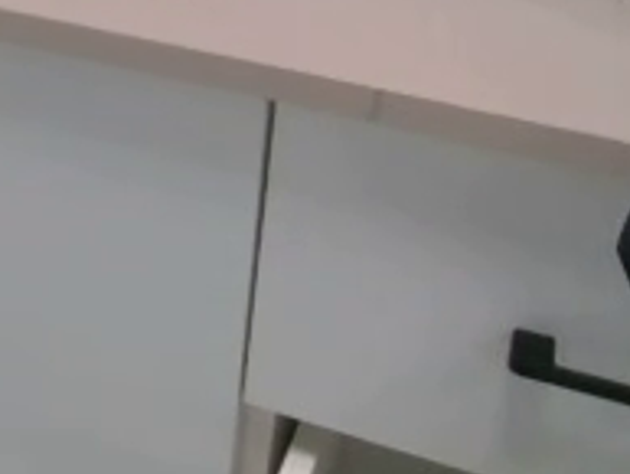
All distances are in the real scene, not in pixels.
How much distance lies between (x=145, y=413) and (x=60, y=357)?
0.207ft

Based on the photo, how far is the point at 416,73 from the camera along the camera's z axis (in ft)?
1.596

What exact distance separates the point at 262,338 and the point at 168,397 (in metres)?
0.084

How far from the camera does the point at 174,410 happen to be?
2.125 feet

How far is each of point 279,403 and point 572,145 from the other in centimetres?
24.0

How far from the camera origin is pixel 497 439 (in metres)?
0.596

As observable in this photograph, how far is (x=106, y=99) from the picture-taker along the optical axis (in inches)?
20.71

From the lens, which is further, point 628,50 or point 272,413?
point 272,413

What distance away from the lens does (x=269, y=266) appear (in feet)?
1.854

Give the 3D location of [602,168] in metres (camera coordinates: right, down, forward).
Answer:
(0.116, -0.028, 0.470)

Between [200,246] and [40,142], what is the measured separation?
0.101 metres

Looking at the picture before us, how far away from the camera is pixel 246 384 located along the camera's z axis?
0.620 metres

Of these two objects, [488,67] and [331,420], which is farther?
[331,420]

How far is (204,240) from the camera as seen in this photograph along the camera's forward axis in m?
0.564

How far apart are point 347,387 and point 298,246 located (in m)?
0.096

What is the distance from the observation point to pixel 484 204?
513 millimetres

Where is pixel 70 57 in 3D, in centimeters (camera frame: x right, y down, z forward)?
(-12.0, -8.7, 51.6)

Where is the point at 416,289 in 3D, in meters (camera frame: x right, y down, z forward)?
(0.048, 0.027, 0.551)

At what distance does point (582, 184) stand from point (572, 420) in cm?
14.5

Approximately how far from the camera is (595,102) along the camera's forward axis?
1.585 feet
